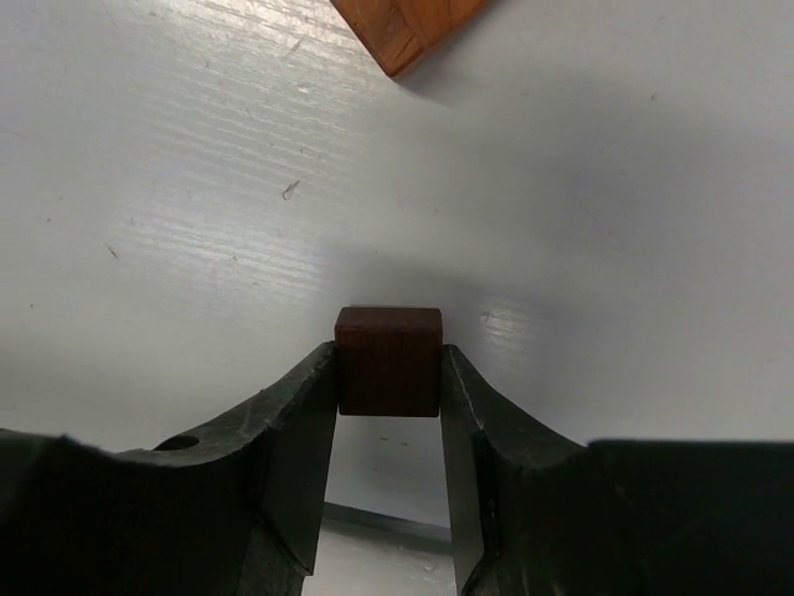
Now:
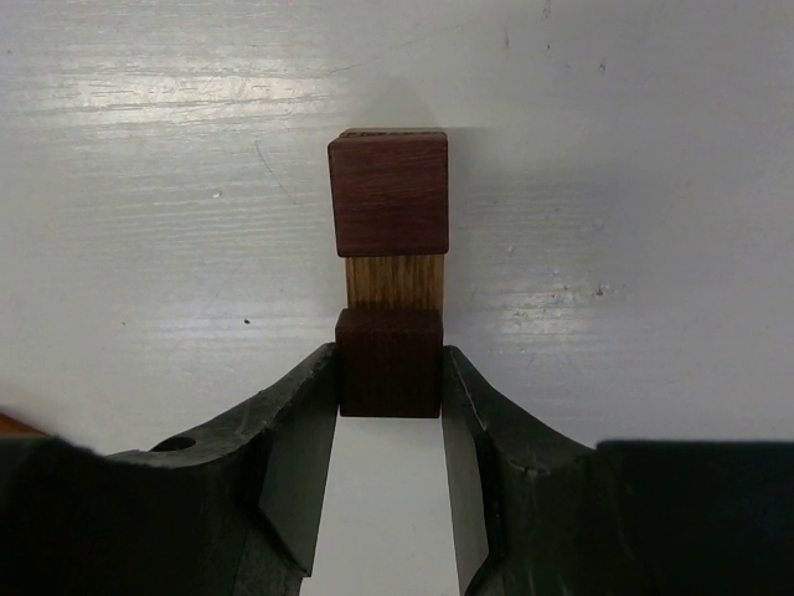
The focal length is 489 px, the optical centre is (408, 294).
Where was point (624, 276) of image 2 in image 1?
out of view
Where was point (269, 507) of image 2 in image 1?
on the gripper
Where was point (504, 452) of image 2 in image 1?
on the gripper
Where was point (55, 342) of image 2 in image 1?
out of view
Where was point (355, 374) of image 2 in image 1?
moved
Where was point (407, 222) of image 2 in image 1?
moved
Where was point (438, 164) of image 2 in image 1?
moved
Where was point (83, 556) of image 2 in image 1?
on the gripper
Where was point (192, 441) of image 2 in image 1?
on the gripper
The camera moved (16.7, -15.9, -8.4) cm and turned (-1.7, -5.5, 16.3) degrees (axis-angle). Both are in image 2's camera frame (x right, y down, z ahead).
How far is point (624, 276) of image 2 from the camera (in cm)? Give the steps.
Same point in image 1: out of view, so can't triangulate
Estimated depth ≈ 16.2 cm
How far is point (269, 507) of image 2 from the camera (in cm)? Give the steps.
Same point in image 1: it moves with the camera, so can't triangulate
Estimated depth ≈ 7.8 cm
